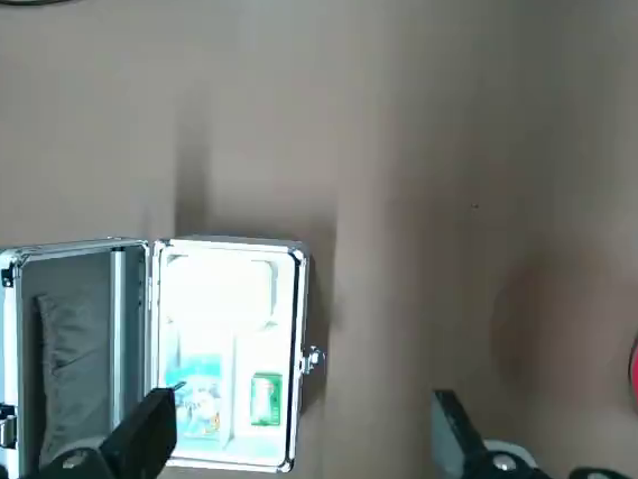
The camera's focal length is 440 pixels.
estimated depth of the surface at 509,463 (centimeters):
9.1
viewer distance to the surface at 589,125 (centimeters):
55.6
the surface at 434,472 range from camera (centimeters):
58.9
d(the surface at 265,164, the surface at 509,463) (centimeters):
51.4
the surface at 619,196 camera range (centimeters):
56.0
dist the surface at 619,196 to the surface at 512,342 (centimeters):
23.7
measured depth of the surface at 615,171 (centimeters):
55.8
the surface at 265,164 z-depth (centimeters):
57.1
